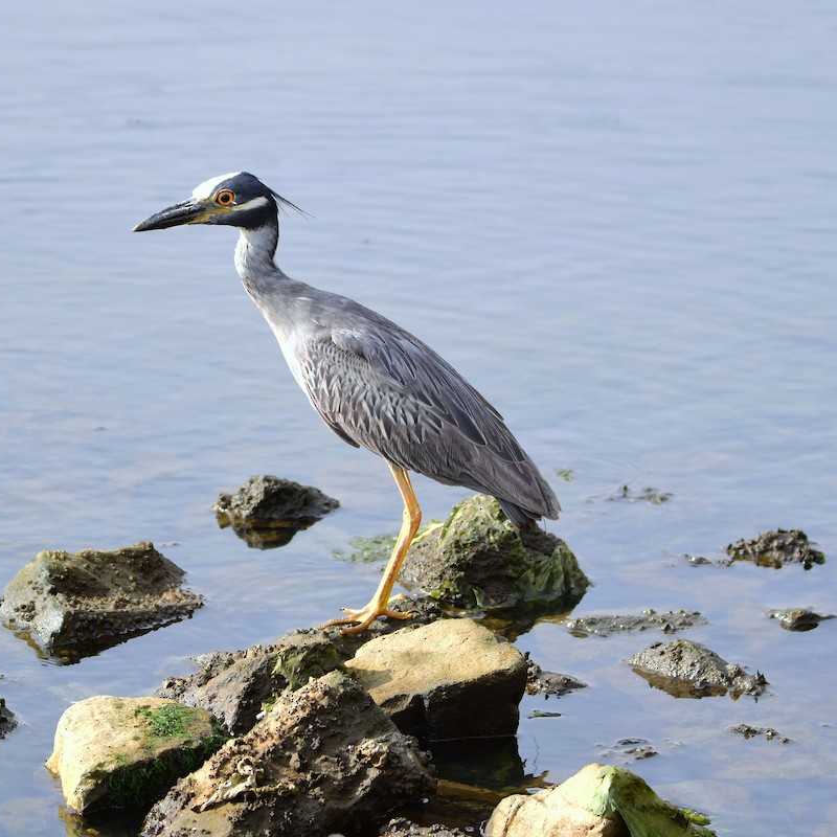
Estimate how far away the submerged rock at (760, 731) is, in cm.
1535.9
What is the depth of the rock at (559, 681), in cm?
1621.9
